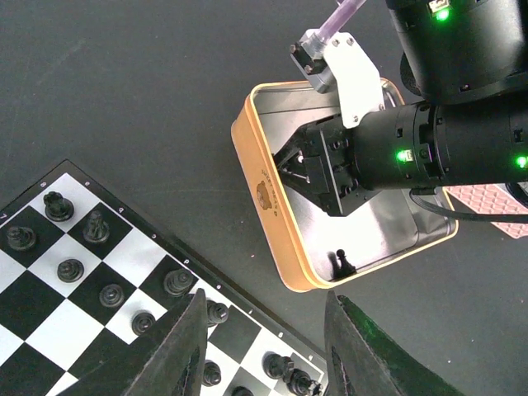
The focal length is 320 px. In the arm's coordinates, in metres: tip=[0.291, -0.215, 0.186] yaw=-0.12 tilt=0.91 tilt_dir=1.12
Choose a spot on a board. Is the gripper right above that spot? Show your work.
Board: pixel (49, 323)
Where the gripper would land: (177, 325)
Gap right in the picture: about -0.082 m
Gap up in the picture: about -0.002 m
Picture right, in the arm's axes = (cos(yaw), sin(yaw)) = (cos(-0.12), sin(-0.12)) = (0.993, -0.120)
Picture up, in the arm's axes = (-sin(yaw), cos(yaw)) = (0.120, 0.993)
Move = gap right * picture right + gap up * picture up = -0.082 * (0.993, -0.120) + (-0.002) * (0.120, 0.993) = (-0.082, 0.008) m
Goal = tip + move = (0.291, -0.215) + (-0.082, 0.008) = (0.209, -0.207) m
Distance to move = sqrt((-0.082)^2 + 0.008^2) = 0.082 m
Lined up (within 0.02 m)? 0.082 >= 0.02, so no
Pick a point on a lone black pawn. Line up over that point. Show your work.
Lone black pawn: pixel (342, 262)
Where the gripper would land: (177, 325)
Gap right in the picture: about 0.144 m
Gap up in the picture: about 0.058 m
Picture right, in the arm's axes = (cos(yaw), sin(yaw)) = (cos(-0.12), sin(-0.12)) = (0.993, -0.120)
Picture up, in the arm's axes = (-sin(yaw), cos(yaw)) = (0.120, 0.993)
Move = gap right * picture right + gap up * picture up = 0.144 * (0.993, -0.120) + 0.058 * (0.120, 0.993) = (0.150, 0.040) m
Goal = tip + move = (0.291, -0.215) + (0.150, 0.040) = (0.441, -0.175) m
Distance to move = sqrt(0.150^2 + 0.040^2) = 0.155 m
Lined up before the move (within 0.02 m)? 0.155 >= 0.02, so no
